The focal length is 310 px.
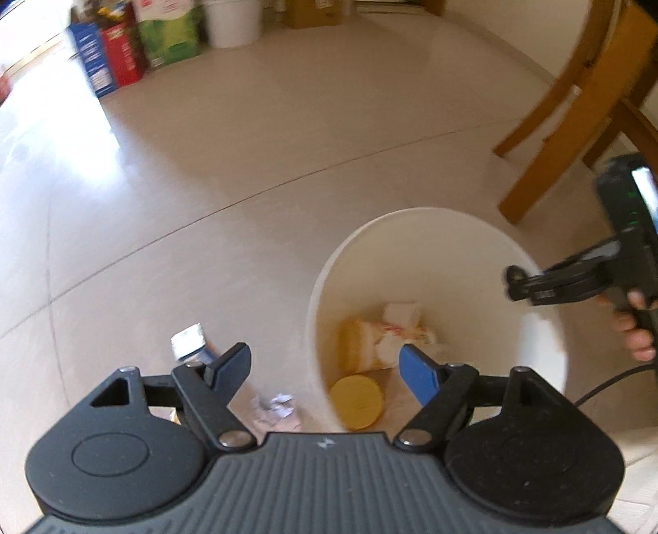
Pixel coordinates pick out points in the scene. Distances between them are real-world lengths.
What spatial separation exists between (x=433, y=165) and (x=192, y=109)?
697 mm

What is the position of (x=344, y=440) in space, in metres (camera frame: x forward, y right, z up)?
(0.063, 0.005, -0.034)

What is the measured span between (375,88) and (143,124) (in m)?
0.731

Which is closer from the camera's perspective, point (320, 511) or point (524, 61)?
point (320, 511)

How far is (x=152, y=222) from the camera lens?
57.1cm

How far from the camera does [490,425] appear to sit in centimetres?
6.2

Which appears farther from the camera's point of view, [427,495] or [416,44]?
[416,44]

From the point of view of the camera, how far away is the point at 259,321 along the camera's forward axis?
0.509 m

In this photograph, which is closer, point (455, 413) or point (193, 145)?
point (455, 413)

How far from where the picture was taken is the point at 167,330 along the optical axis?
19.17 inches

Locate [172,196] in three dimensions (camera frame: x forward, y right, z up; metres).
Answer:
(0.601, -0.333, 0.201)

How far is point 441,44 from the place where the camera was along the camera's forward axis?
3.694 ft

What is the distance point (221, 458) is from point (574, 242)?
0.992 meters

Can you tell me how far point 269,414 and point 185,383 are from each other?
0.404m

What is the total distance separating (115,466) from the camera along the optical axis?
0.045 metres

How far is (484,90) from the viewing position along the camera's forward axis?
0.938 meters

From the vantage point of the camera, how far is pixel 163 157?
0.649 meters

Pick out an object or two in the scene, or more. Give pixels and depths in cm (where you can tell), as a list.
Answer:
- yellow lid (355, 403)
- white trash bin (435, 229)
- small carton (189, 341): 37.9 cm
- white bucket (232, 20)
